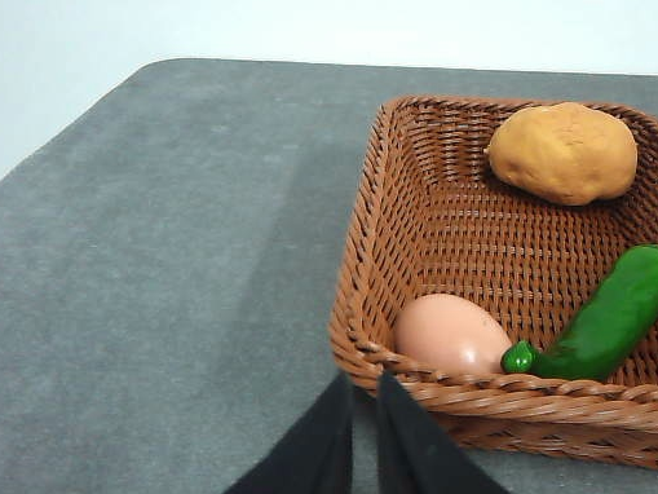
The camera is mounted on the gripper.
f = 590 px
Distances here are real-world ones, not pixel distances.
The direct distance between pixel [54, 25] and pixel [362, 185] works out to 564mm.
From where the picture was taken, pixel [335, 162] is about 485mm away.
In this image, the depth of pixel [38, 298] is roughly 336mm.
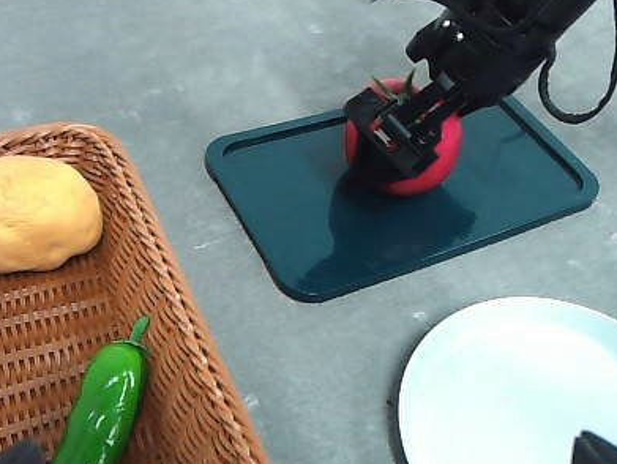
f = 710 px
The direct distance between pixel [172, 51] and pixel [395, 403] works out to 380mm.
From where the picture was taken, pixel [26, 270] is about 435mm away.
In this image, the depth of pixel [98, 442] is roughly 334mm.
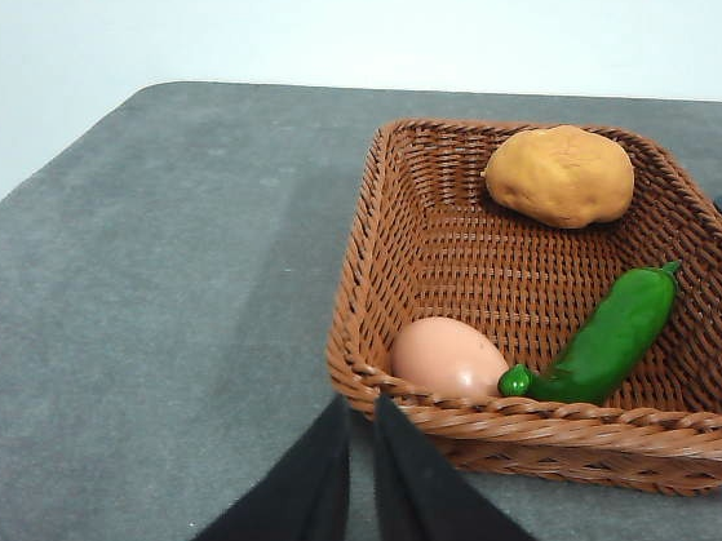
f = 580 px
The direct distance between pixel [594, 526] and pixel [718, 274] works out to 143mm.
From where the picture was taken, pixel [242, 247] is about 398mm away.
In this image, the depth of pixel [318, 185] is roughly 483mm.
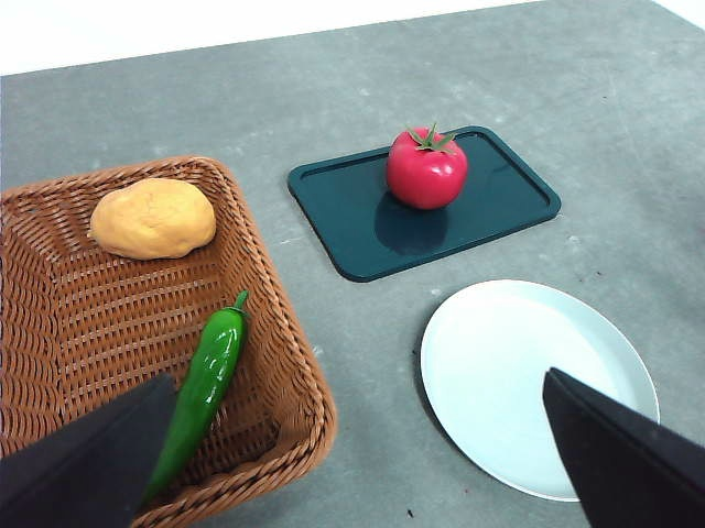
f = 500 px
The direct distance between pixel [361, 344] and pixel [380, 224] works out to 141mm.
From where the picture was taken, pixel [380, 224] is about 506mm away.
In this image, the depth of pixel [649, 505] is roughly 84mm.
